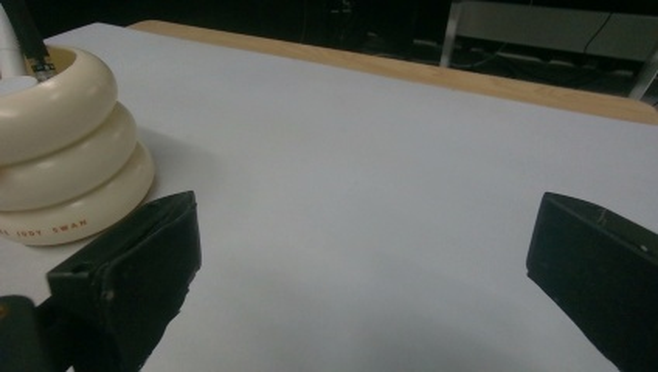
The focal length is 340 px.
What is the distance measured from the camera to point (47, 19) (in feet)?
2.284

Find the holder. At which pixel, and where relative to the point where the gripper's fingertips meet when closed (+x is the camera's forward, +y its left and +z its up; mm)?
(62, 155), offset (74, 157, 23)

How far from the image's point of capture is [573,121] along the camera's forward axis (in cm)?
30.9

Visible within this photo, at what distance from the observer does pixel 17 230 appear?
194mm

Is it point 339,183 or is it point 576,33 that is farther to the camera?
point 576,33

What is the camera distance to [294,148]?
0.290 metres

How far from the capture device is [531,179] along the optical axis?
0.253m

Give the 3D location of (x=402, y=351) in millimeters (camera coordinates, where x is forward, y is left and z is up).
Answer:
(165, -36, -81)

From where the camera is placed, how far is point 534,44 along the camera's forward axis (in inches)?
55.77

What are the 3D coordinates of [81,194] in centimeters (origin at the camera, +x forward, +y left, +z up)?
(20.0, 14.8, -0.5)

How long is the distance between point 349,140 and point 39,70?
22.0 centimetres

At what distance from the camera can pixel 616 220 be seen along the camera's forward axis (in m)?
0.070

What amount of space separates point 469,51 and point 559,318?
6.276 ft

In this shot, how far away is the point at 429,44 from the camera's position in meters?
1.709

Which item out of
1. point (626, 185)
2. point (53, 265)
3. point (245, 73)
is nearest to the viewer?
point (53, 265)

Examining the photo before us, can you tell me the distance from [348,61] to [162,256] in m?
0.449

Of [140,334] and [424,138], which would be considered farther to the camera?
[424,138]

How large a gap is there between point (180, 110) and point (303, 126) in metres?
0.132
